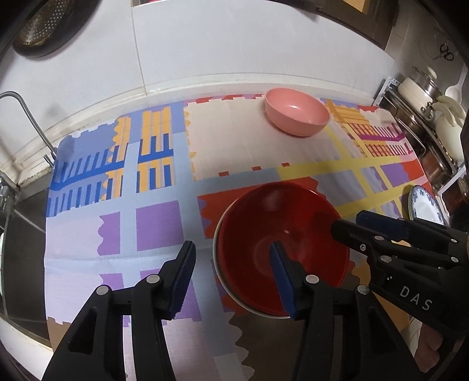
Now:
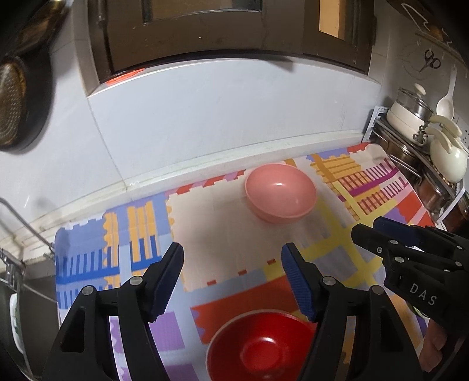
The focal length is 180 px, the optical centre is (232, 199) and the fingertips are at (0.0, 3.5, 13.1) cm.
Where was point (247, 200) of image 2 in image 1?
[263, 114]
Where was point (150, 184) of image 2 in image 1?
[171, 91]
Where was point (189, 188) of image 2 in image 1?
[208, 100]
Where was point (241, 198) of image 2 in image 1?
[258, 113]
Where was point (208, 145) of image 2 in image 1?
[232, 64]
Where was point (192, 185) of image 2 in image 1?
[212, 98]
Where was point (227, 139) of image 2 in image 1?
[248, 64]
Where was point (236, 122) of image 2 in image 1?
[261, 50]
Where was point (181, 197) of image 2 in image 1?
[199, 105]
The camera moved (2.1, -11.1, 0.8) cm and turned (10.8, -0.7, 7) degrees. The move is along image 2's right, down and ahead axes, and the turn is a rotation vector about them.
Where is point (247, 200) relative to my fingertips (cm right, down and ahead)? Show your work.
Same point in image 1: (263, 114)
Lens distortion: too large to triangulate
Depth by eye ≈ 34.6 cm
Right of the camera = (x - centre x) * depth / focal length = (247 - 232) * 34.6 / 180 = 2.9 cm
Down from the camera = (y - centre y) * depth / focal length = (200 - 199) * 34.6 / 180 = 0.2 cm
Offset = (right, down, depth) - fingertips = (2.9, 0.2, 34.6) - (0.0, 3.5, 13.1) = (2.9, -3.3, 21.5) cm
Would closing now pinch that exact spot? no
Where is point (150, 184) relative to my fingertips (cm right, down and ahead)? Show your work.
Same point in image 1: (171, 91)
Lens distortion: too large to triangulate
Depth by eye ≈ 33.0 cm
Right of the camera ≈ -16.3 cm
Down from the camera ≈ -2.9 cm
Offset = (right, down, depth) - fingertips = (-16.3, -2.9, 33.0) - (0.0, 3.5, 13.1) = (-16.3, -6.4, 19.9) cm
Would closing now pinch that exact spot? no
